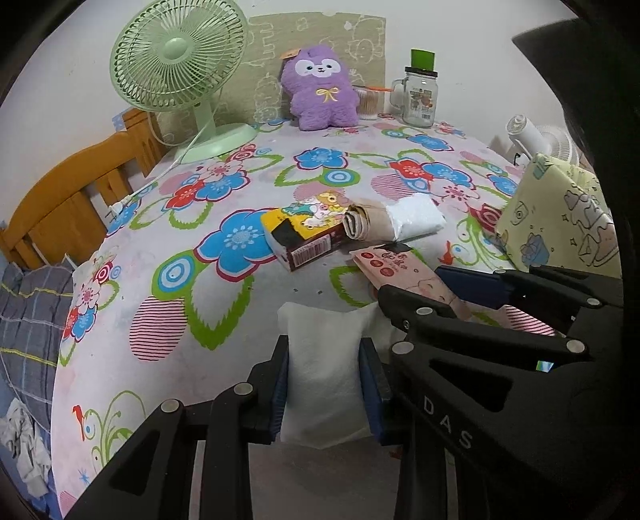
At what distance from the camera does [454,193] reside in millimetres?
249

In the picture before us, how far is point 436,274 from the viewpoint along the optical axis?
14.9 cm

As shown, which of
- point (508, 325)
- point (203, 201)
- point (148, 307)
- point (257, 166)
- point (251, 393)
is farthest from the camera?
point (257, 166)

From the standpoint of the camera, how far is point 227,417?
6.1 centimetres

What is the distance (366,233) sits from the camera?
0.553ft

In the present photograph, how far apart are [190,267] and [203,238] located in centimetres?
3.8

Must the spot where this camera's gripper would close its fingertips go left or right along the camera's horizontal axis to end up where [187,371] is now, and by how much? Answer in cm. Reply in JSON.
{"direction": "left", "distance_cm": 8.7}

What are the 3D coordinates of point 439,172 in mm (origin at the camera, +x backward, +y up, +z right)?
(-285, 145, 159)

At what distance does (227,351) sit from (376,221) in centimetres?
13.4

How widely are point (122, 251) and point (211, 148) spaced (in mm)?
246

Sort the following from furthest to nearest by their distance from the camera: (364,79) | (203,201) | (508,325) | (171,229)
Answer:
(364,79), (203,201), (171,229), (508,325)

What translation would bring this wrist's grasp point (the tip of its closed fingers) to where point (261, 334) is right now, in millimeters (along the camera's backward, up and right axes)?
(-19, 0, -38)

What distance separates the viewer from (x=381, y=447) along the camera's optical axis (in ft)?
0.34

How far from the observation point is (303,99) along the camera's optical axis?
372 millimetres

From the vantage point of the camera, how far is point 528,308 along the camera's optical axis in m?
0.10

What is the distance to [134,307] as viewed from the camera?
164 millimetres

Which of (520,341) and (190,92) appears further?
(190,92)

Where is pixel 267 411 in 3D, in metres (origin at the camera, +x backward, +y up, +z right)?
(-0.069, -0.042, -0.017)

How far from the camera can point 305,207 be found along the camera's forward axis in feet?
0.62

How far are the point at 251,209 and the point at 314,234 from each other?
10.3 centimetres

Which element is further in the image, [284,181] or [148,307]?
[284,181]

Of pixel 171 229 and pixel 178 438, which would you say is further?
pixel 171 229

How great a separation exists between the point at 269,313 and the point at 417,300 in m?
0.10

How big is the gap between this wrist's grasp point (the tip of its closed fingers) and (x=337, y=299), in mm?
42

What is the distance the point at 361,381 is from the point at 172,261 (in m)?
0.19

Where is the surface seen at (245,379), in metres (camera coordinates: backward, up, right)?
(-0.131, -0.058, -0.045)

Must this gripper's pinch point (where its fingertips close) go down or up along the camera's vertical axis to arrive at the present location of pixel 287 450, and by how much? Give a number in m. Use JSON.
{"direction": "down", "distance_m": 0.054}
